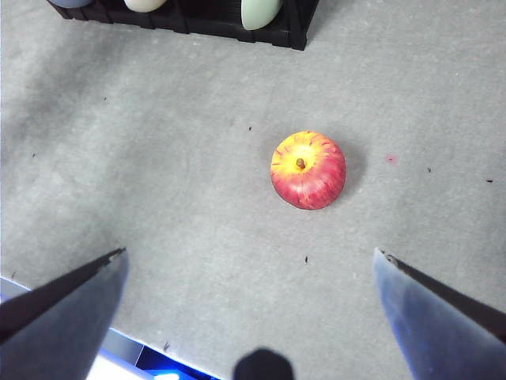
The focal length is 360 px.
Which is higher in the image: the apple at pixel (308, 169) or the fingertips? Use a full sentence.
In the image, the apple at pixel (308, 169) appears higher than the fingertips.
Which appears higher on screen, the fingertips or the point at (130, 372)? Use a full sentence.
The fingertips are higher in the frame.
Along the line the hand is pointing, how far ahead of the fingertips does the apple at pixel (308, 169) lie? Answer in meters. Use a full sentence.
The apple at pixel (308, 169) lies ahead of the gripper tips, along the gripper axis, by 0.189 meters.
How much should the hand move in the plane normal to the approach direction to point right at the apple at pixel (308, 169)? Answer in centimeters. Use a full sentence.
The alignment correction needed for the apple at pixel (308, 169) in the gripper's own frame is 4.5 centimeters to the right and 2.7 centimeters down.
